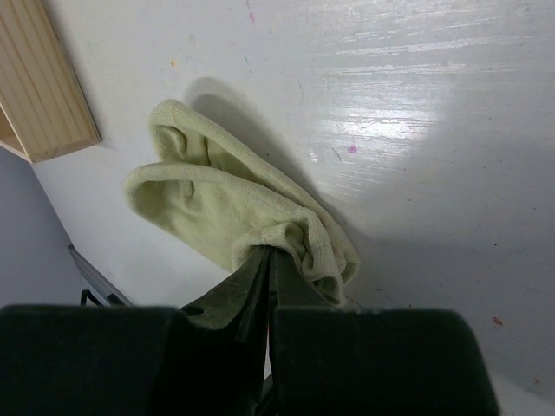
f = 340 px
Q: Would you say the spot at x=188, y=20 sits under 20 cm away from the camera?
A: Yes
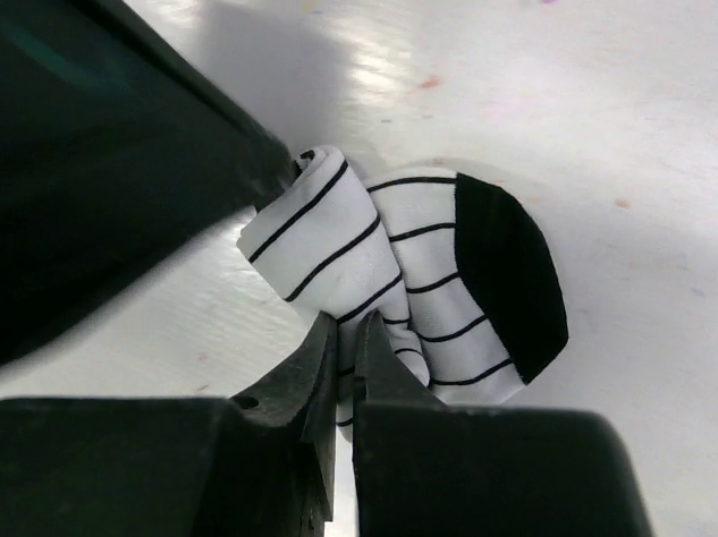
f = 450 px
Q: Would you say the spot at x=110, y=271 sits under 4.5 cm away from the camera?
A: No
